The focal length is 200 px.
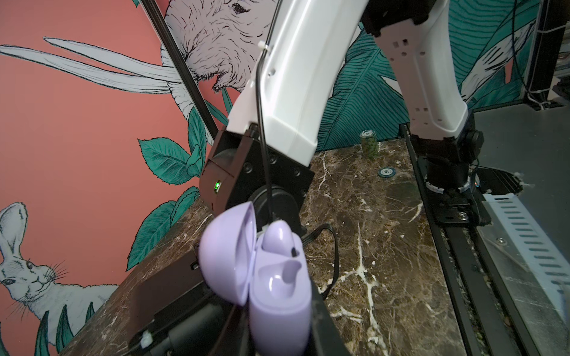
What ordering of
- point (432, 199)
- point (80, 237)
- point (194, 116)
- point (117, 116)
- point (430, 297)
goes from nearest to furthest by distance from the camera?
point (430, 297)
point (432, 199)
point (80, 237)
point (117, 116)
point (194, 116)

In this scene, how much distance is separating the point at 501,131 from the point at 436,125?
333 millimetres

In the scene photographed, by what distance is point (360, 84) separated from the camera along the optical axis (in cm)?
64.2

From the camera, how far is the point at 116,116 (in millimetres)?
590

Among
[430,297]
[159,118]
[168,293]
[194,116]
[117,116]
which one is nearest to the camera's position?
[168,293]

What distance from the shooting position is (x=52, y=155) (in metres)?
0.465

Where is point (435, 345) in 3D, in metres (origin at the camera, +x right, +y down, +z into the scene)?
(0.179, 0.186, 0.254)

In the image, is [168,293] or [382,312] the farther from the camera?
[382,312]

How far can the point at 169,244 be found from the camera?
59.7 centimetres

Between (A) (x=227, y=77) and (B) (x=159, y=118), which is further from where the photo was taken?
(A) (x=227, y=77)

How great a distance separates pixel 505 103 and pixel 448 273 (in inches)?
21.28

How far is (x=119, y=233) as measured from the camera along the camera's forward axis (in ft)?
1.882

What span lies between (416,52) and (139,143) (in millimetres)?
750

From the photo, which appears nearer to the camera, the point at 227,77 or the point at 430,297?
the point at 430,297

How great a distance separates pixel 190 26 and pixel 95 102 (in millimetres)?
399

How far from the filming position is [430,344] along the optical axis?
25.5 centimetres

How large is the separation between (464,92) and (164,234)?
1013mm

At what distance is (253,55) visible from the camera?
0.689 metres

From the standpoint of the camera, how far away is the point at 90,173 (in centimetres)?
52.6

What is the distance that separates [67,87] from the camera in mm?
497

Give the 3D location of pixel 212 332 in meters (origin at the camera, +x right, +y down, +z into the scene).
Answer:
(-0.048, 0.094, 0.134)

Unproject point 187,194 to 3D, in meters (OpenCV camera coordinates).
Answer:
(-0.384, 0.058, 0.786)

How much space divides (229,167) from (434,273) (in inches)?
13.54
